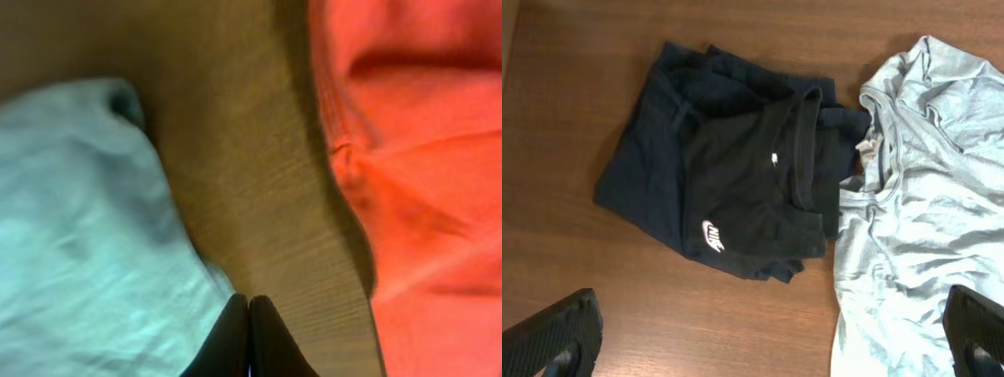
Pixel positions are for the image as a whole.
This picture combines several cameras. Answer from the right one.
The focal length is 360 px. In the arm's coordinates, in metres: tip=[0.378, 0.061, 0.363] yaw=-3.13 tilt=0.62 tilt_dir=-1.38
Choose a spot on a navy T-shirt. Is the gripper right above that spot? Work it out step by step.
Navy T-shirt: at (730, 180)
Spot straight below the gripper: (808, 252)
Gap right in the image ≈ -0.085 m
Gap up in the image ≈ 0.078 m
Image right, in the arm's axes = (cos(yaw), sin(yaw)) = (cos(-3.13), sin(-3.13)) = (-1.000, -0.012)
Image up, in the arm's axes = (-sin(yaw), cos(yaw)) = (0.012, -1.000)
Move = gap right × image right + gap up × image up = -0.085 × (-1.000, -0.012) + 0.078 × (0.012, -1.000) = (0.086, -0.077) m
Target = tip + move = (0.378, 0.061) + (0.086, -0.077) = (0.464, -0.016) m
Distance to move = √(0.086² + (-0.077)²) = 0.115 m
Lined up (within 0.02 m)? 0.115 ≥ 0.02, so no
